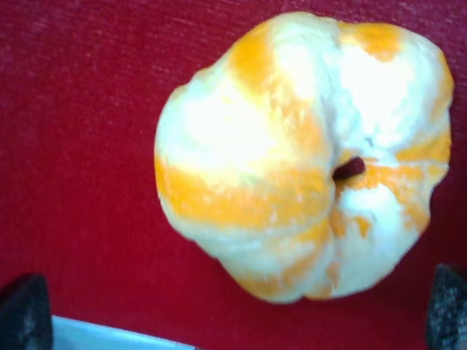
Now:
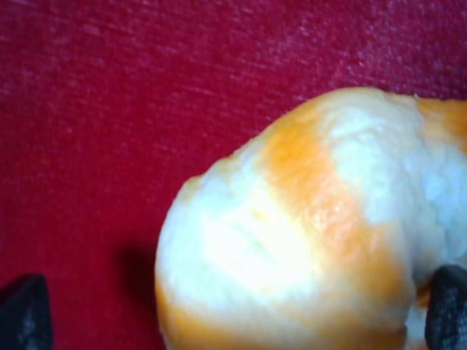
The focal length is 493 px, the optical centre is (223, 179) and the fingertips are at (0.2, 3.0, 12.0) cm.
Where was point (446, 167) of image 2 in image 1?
[353, 61]
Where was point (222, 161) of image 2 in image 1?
[201, 70]
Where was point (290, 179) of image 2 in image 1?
[247, 71]
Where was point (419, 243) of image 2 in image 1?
[334, 113]
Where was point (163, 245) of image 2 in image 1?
[160, 128]
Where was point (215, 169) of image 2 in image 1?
[196, 75]
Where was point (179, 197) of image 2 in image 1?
[171, 97]
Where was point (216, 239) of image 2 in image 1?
[197, 118]
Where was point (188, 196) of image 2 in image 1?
[177, 95]
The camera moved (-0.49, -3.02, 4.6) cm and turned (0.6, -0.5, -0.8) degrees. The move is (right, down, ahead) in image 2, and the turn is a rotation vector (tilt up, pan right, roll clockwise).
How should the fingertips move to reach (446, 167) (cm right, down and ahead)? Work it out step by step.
In image 1: (353, 61)
Lens distortion: small
With the camera's turn undone = (353, 61) rotated by (-0.6, 0.5, 0.8) degrees = (359, 68)
Shift in y = 68 - 167 = -99 px
Pixels from centre = 68 - 179 = -111 px
Depth = (focal length × move down - pixels from centre × move ahead) / shift = (493 × (-3.02) - (-111) × 4.6) / (-99) = (-1488.86 - (-510.6)) / (-99) = -978.26 / (-99) = 9.9 cm
Right of the camera = (x - centre x) × depth / focal length = (446 - 223) × 9.9 / 493 = 4.5 cm
Down from the camera = (y - centre y) × depth / focal length = (167 - 179) × 9.9 / 493 = -0.2 cm
From the fingertips = (right, down, depth) - fingertips = (4.5, -0.2, 9.9) - (0.2, 3.0, 12.0) = (4.3, -3.2, -2.1) cm
Between the fingers? no
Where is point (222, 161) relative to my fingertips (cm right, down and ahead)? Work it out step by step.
In image 1: (201, 70)
Lens distortion: small
With the camera's turn undone = (201, 70) rotated by (-0.6, 0.5, 0.8) degrees = (207, 75)
Shift in y = 75 - 161 = -86 px
Pixels from centre = 75 - 179 = -104 px
Depth = (focal length × move down - pixels from centre × move ahead) / shift = (493 × (-3.02) - (-104) × 4.6) / (-86) = (-1488.86 - (-478.4)) / (-86) = -1010.46 / (-86) = 11.7 cm
Right of the camera = (x - centre x) × depth / focal length = (222 - 223) × 11.7 / 493 = 0.0 cm
Down from the camera = (y - centre y) × depth / focal length = (161 - 179) × 11.7 / 493 = -0.4 cm
From the fingertips = (right, down, depth) - fingertips = (0.0, -0.4, 11.7) - (0.2, 3.0, 12.0) = (-0.2, -3.4, -0.3) cm
Between the fingers? no
